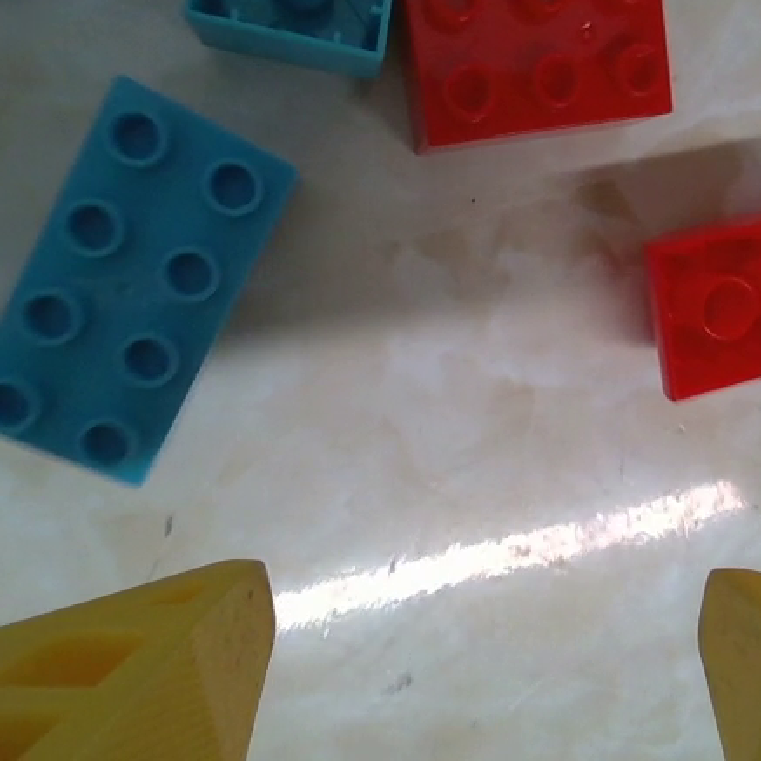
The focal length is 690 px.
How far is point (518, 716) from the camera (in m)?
0.17
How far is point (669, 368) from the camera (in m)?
0.14
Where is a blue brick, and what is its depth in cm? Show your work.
Location: (168, 211)
Edge pixels: (46, 450), (210, 122)
Apparent size = √((210 − 46)² + (450 − 122)²) = 367 px
Actual size ≈ 6.2 cm
Distance from the camera = focal length × actual size ÷ apparent size = 690 × 6.2 ÷ 367 = 11.7 cm
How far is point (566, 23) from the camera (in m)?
0.12
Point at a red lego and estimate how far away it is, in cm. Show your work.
Location: (532, 37)
Edge pixels: (410, 53), (664, 28)
Apparent size = √((664 − 410)² + (53 − 28)²) = 255 px
Actual size ≈ 4.8 cm
Distance from the camera = focal length × actual size ÷ apparent size = 690 × 4.8 ÷ 255 = 13.0 cm
